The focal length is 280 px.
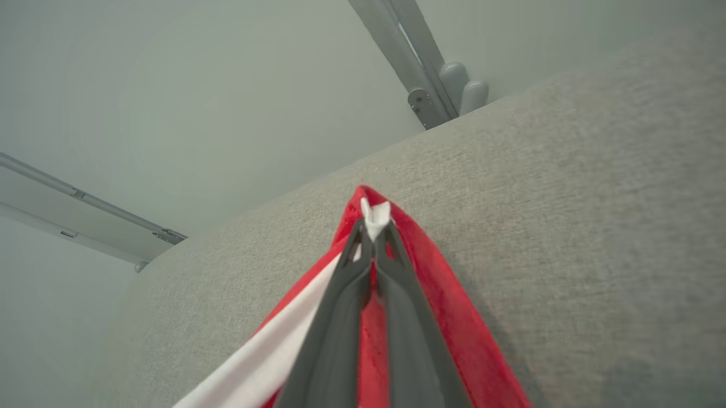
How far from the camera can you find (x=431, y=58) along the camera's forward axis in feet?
1.304

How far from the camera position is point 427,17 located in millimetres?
352

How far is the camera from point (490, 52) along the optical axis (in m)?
0.386

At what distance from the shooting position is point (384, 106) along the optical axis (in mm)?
470

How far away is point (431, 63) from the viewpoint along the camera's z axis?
403 mm

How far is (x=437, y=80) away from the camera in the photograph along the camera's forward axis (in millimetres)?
427

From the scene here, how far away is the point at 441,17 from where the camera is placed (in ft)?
1.153

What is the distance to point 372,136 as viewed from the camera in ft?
1.724

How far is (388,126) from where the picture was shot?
50.3cm
